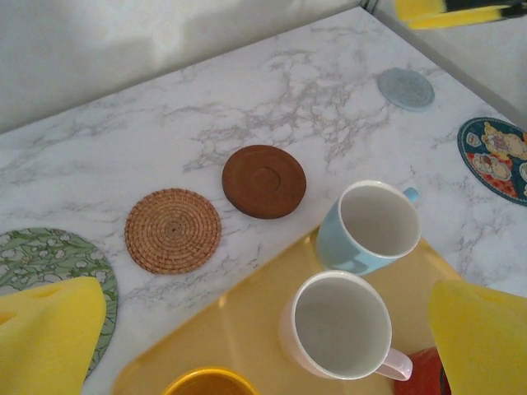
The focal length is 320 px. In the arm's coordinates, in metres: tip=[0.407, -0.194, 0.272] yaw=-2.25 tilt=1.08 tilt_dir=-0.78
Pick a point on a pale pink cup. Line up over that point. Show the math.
Pale pink cup: at (335, 324)
Where the gripper would land: (220, 364)
Error right in the image: about 0.114 m
Error up in the image: about 0.038 m
Image right, in the arm's axes = (cos(yaw), sin(yaw)) = (cos(-2.25), sin(-2.25)) = (-0.628, -0.778)
Image up, in the arm's axes = (-sin(yaw), cos(yaw)) = (0.778, -0.628)
Move = error right * image right + error up * image up = 0.114 * (-0.628, -0.778) + 0.038 * (0.778, -0.628) = (-0.042, -0.113) m
Target = tip + move = (0.407, -0.194) + (-0.042, -0.113) = (0.365, -0.307) m
Length of the move = sqrt((-0.042)^2 + (-0.113)^2) = 0.121 m
Lined up already (within 0.02 m)? 0.121 >= 0.02, so no
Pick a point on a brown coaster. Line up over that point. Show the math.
Brown coaster: at (173, 230)
Where the gripper would land: (220, 364)
Error right in the image: about -0.064 m
Error up in the image: about 0.136 m
Image right, in the arm's axes = (cos(yaw), sin(yaw)) = (cos(-2.25), sin(-2.25)) = (-0.628, -0.778)
Image up, in the arm's axes = (-sin(yaw), cos(yaw)) = (0.778, -0.628)
Move = error right * image right + error up * image up = -0.064 * (-0.628, -0.778) + 0.136 * (0.778, -0.628) = (0.146, -0.036) m
Target = tip + move = (0.407, -0.194) + (0.146, -0.036) = (0.553, -0.230) m
Length of the move = sqrt(0.146^2 + (-0.036)^2) = 0.150 m
Lined up already (within 0.02 m)? 0.150 >= 0.02, so no
